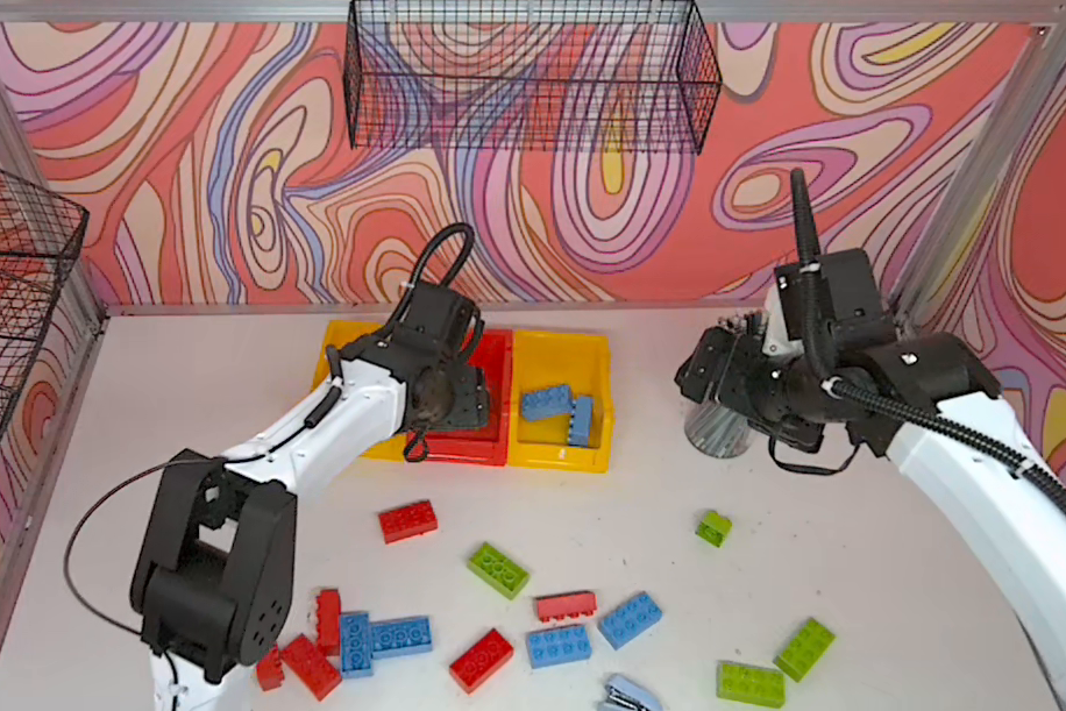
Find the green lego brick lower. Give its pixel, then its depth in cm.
(759, 687), 86.7 cm
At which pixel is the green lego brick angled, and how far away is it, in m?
(810, 642), 0.901 m
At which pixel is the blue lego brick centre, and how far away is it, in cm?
(560, 644), 90.2 cm
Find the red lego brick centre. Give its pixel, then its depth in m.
(471, 667), 0.878 m
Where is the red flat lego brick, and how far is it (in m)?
(558, 605), 0.925 m
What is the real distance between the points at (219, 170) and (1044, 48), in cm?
99.3
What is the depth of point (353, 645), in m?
0.906
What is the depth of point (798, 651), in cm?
89.3
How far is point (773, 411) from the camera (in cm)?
70.4
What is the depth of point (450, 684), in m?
0.887
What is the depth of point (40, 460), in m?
1.122
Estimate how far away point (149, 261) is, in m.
1.213
